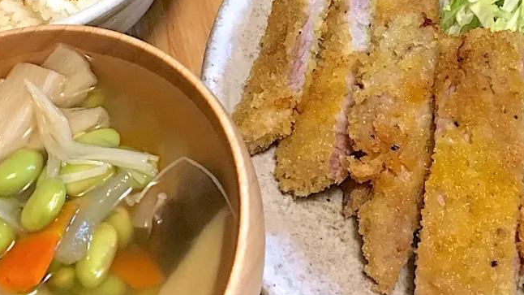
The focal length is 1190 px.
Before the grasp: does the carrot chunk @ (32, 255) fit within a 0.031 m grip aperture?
Yes.
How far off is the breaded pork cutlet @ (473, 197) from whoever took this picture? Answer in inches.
15.6 in.
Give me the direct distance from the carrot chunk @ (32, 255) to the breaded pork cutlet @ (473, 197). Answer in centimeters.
14.5 cm.
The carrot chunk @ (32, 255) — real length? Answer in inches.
1.3 in.
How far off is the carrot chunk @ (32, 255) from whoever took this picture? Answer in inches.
14.1 in.
